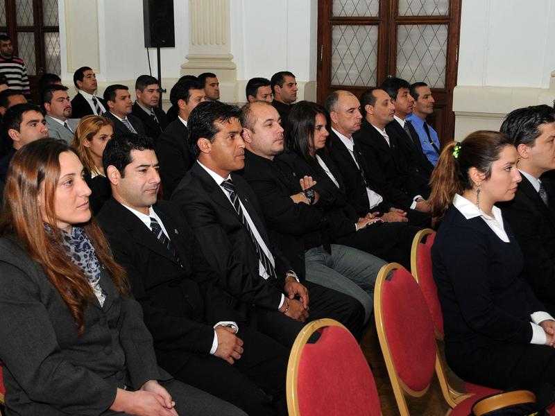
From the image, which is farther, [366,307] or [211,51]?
[211,51]

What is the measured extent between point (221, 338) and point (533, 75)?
5127mm

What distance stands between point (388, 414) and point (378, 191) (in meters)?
1.85

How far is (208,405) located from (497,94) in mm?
5275

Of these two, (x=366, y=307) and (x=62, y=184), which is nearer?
(x=62, y=184)

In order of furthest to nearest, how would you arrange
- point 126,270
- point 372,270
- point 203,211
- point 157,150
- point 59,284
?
point 157,150, point 372,270, point 203,211, point 126,270, point 59,284

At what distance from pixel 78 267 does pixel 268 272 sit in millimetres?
1187

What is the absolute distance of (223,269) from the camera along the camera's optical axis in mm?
2613

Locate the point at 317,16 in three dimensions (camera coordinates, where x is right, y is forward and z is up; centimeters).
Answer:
(47, 728, 223)

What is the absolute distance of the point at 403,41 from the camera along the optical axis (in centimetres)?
707

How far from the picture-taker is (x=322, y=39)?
732 centimetres

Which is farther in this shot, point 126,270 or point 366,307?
point 366,307

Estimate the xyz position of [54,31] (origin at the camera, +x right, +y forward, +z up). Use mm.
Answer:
(-3183, 8891, 2520)

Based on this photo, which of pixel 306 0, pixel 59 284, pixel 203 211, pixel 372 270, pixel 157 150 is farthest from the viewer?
pixel 306 0

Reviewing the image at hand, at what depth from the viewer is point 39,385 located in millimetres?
1675

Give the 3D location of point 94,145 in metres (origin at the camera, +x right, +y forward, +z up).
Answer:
(-1.10, 3.75, 0.38)

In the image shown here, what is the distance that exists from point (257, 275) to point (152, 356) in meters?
0.77

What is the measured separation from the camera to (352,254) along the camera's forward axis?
3420mm

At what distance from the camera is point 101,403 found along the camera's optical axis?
1771 mm

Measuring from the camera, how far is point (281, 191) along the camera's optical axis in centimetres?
326

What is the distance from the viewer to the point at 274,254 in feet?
9.84

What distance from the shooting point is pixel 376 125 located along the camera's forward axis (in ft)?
15.2

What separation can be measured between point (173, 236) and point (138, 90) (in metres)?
4.16
